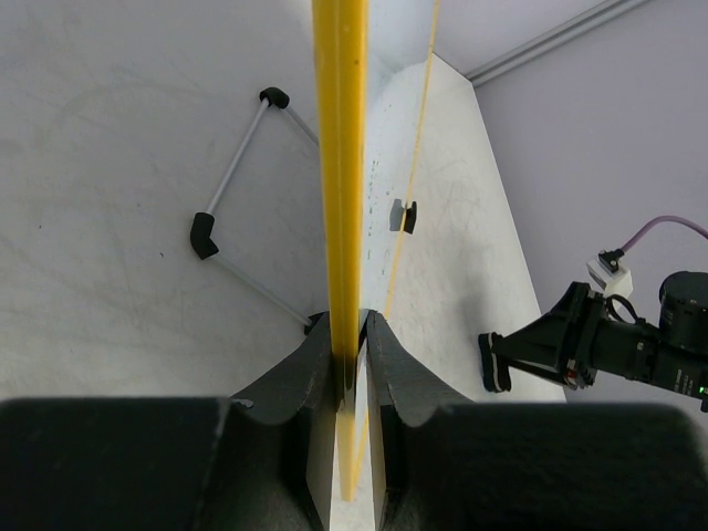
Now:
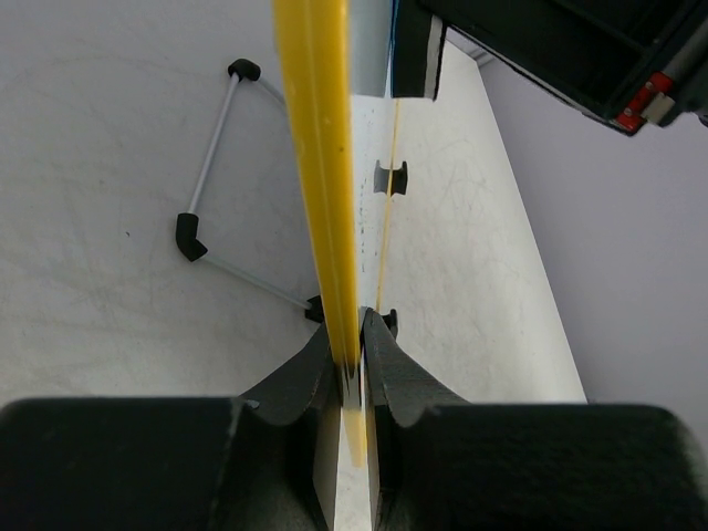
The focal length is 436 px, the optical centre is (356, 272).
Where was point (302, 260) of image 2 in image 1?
[315, 279]
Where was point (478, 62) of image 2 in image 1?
[474, 83]
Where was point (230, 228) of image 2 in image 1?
[252, 248]
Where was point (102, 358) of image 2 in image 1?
[139, 375]
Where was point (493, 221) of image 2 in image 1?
[487, 239]
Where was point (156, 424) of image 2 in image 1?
on the gripper
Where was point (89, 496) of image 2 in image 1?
on the gripper
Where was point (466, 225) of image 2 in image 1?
[462, 243]
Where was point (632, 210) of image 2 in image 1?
[617, 232]
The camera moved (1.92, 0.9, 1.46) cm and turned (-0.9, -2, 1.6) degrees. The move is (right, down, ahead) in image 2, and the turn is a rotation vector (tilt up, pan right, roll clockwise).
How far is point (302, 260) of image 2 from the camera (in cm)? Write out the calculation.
Match in image 1: (315, 279)
Lens distortion: small
With the camera's turn undone = (315, 279) rotated by (0.9, 2, -1.6) degrees = (330, 273)
Parallax in x = 330 - 302 = 28 px
Pixels from centre = 330 - 356 = -26 px
Depth = (focal length × move right - pixels from centre × move ahead) / parallax = (436 × 1.92 - (-26) × 1.46) / 28 = (837.12 - (-37.96)) / 28 = 875.08 / 28 = 31.3 cm
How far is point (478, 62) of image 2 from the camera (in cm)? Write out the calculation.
Match in image 1: (474, 83)
Lens distortion: small
With the camera's turn undone = (474, 83) rotated by (0.9, 2, -1.6) degrees = (486, 69)
Parallax in x = 486 - 478 = 8 px, too small to triangulate
Estimated depth ≈ 90.7 cm
